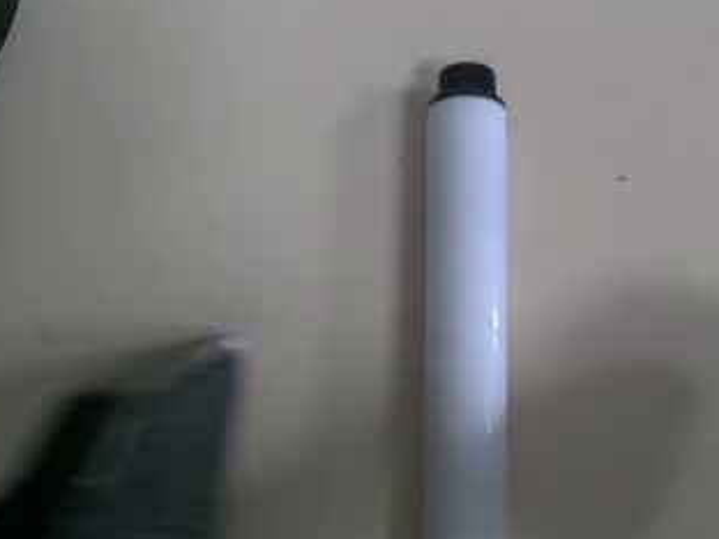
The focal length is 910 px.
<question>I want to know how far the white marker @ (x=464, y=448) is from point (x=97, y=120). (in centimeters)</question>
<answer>5.6 cm</answer>
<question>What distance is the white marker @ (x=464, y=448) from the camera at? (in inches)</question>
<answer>3.8 in</answer>
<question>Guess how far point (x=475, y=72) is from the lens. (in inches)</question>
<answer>4.2 in</answer>
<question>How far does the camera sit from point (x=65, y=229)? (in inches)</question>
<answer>4.1 in</answer>
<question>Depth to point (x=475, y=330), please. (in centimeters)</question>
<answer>9.9 cm</answer>
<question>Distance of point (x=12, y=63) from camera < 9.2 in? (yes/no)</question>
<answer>yes</answer>
